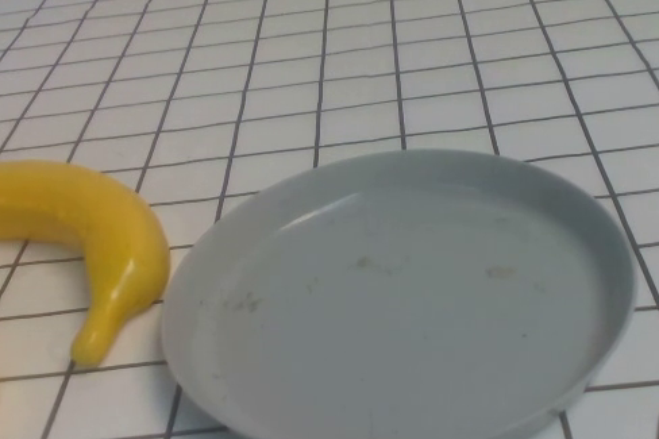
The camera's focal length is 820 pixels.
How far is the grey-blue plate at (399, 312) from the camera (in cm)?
32.1
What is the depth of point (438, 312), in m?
0.34
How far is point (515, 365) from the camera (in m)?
0.31
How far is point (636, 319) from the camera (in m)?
0.32
